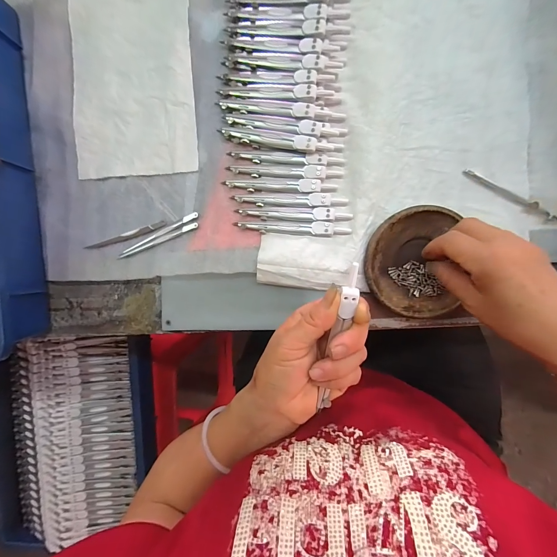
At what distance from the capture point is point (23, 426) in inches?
20.72

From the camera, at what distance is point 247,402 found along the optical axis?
24.7 cm

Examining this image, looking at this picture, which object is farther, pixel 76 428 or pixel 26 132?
pixel 76 428

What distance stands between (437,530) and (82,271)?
414mm

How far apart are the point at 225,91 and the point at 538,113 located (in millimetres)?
331

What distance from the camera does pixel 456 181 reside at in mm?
311

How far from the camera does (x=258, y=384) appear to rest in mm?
239

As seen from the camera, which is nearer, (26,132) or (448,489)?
(448,489)

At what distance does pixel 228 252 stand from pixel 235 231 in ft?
0.08

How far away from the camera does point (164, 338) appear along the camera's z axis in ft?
2.07

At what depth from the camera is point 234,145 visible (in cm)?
33.8

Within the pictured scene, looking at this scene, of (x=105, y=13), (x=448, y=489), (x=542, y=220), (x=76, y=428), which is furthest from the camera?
(x=76, y=428)

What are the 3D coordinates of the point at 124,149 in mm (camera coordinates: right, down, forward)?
(-184, -154, 352)

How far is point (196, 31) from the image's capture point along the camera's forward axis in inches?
13.05

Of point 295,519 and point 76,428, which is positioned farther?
point 76,428

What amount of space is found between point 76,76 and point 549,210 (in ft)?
1.82

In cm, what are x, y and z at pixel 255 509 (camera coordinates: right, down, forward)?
(-1.6, 15.8, 20.0)

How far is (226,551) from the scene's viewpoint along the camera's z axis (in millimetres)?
183

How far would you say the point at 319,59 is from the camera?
305 mm

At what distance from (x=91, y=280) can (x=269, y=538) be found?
1.069ft

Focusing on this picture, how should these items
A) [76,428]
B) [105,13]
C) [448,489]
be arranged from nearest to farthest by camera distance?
[448,489] → [105,13] → [76,428]

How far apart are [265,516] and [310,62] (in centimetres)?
40.2

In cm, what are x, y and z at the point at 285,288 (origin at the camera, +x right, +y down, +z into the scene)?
(0.8, 1.1, 33.3)
